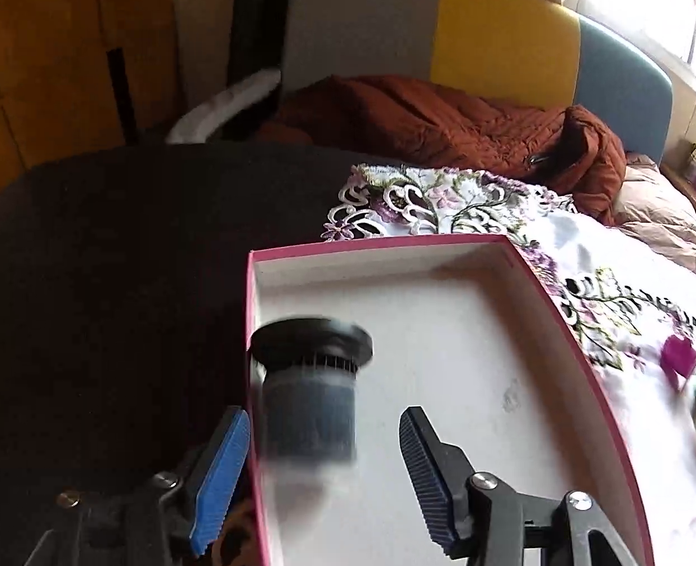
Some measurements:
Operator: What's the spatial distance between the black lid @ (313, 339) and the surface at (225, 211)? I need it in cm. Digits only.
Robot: 20
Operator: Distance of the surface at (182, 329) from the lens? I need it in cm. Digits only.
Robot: 21
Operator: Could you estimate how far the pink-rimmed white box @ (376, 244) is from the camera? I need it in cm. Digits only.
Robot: 23
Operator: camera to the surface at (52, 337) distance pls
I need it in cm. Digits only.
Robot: 19
